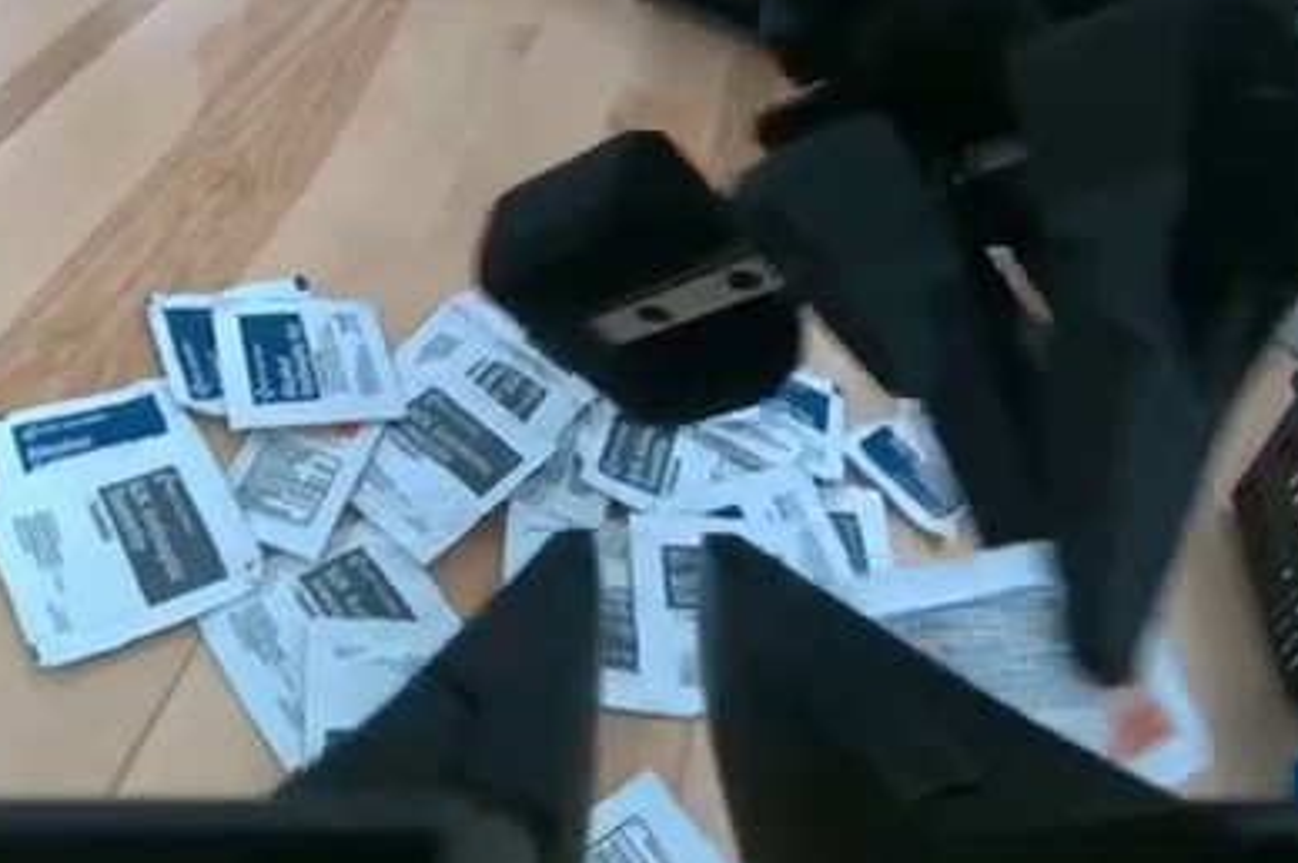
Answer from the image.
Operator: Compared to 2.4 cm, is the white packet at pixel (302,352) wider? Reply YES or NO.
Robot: YES
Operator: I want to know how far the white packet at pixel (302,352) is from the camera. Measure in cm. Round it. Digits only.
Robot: 32
